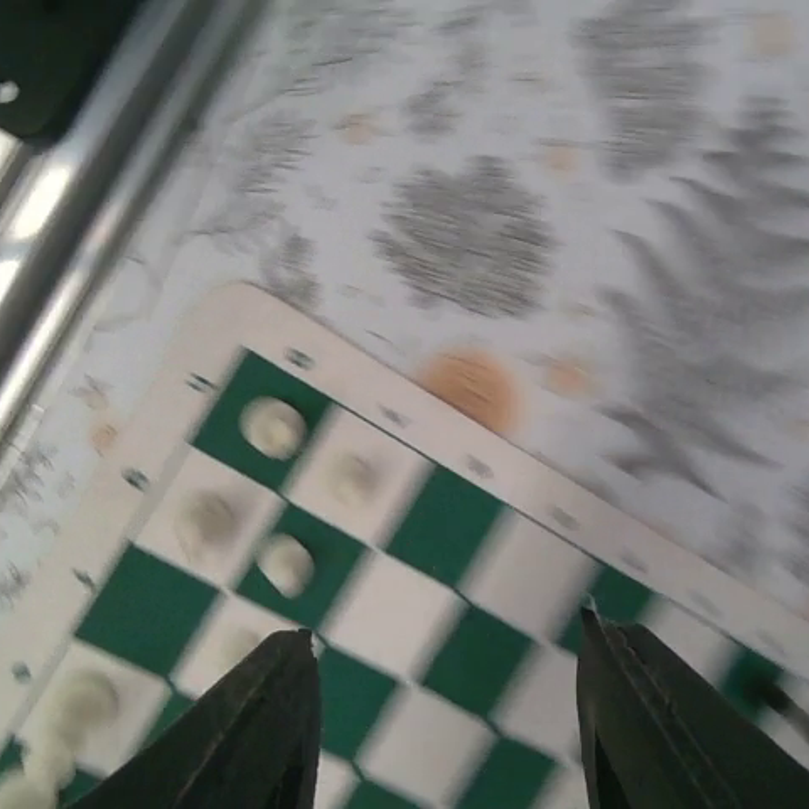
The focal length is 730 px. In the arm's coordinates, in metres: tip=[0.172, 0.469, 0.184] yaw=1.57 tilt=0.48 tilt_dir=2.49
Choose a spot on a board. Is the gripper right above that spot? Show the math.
Board: pixel (464, 563)
Going straight down, the gripper lands at: (330, 480)
Offset right in the image ≈ 0.048 m
Offset up in the image ≈ -0.033 m
Image right, in the arm's axes = (cos(yaw), sin(yaw)) = (cos(1.57), sin(1.57)) = (0.001, 1.000)
Image up, in the arm's axes = (-sin(yaw), cos(yaw)) = (-1.000, 0.001)
Move = offset right × image right + offset up × image up = 0.048 × (0.001, 1.000) + (-0.033) × (-1.000, 0.001) = (0.033, 0.048) m
New position = tip + move = (0.172, 0.469) + (0.033, 0.048) = (0.205, 0.517) m
Distance to move = √(0.033² + 0.048²) = 0.058 m
Lined up (within 0.02 m)? 0.058 ≥ 0.02, so no
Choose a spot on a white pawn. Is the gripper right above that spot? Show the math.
White pawn: pixel (285, 560)
Going straight down, the gripper lands at: (330, 480)
Offset right in the image ≈ -0.016 m
Offset up in the image ≈ -0.026 m
Image right, in the arm's axes = (cos(yaw), sin(yaw)) = (cos(1.57), sin(1.57)) = (0.001, 1.000)
Image up, in the arm's axes = (-sin(yaw), cos(yaw)) = (-1.000, 0.001)
Move = offset right × image right + offset up × image up = -0.016 × (0.001, 1.000) + (-0.026) × (-1.000, 0.001) = (0.026, -0.016) m
New position = tip + move = (0.172, 0.469) + (0.026, -0.016) = (0.198, 0.453) m
Distance to move = √(0.026² + (-0.016)²) = 0.031 m
Lined up (within 0.02 m)? 0.031 ≥ 0.02, so no
